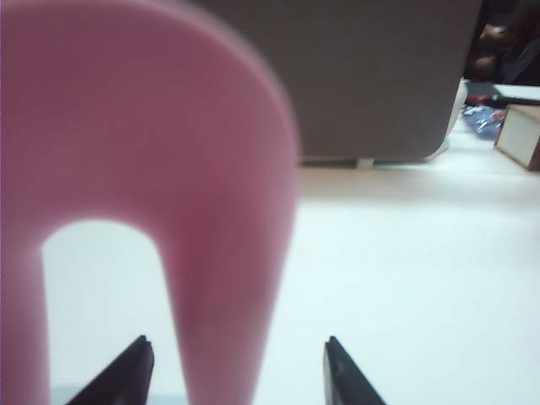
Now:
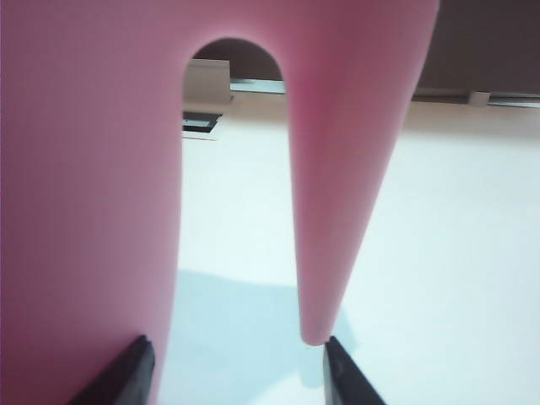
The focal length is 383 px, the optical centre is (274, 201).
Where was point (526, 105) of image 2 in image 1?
[405, 168]
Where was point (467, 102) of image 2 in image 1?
[355, 168]
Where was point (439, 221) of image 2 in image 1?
[334, 293]
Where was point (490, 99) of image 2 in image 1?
[375, 164]
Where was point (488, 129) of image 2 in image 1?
[373, 194]
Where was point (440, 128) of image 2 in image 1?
[332, 195]
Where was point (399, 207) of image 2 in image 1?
[297, 282]
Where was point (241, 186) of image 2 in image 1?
[136, 273]
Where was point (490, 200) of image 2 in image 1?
[378, 266]
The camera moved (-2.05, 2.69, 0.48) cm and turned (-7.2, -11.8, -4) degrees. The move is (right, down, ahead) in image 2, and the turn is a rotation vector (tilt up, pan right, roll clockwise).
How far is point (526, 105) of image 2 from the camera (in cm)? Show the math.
Match in image 1: (405, 168)
Lens distortion: small
Without the rotation = (405, 168) rotated by (7.2, 11.8, 4) degrees = (509, 126)
Shift in y = 126 - 105 = 21 px
Pixels from centre = 126 - 201 = -75 px
Depth = (focal length · move down - pixels from centre · move ahead) / shift = (383 · 2.69 - (-75) · 0.48) / 21 = (1030.27 - (-36)) / 21 = 1066.27 / 21 = 50.8 cm
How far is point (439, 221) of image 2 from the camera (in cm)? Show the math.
Match in image 1: (334, 293)
Lens distortion: small
Without the rotation = (334, 293) rotated by (7.2, 11.8, 4) degrees = (411, 254)
Shift in y = 254 - 221 = 33 px
Pixels from centre = 254 - 201 = 53 px
Depth = (focal length · move down - pixels from centre · move ahead) / shift = (383 · 2.69 - 53 · 0.48) / 33 = (1030.27 - 25.44) / 33 = 1004.83 / 33 = 30.4 cm
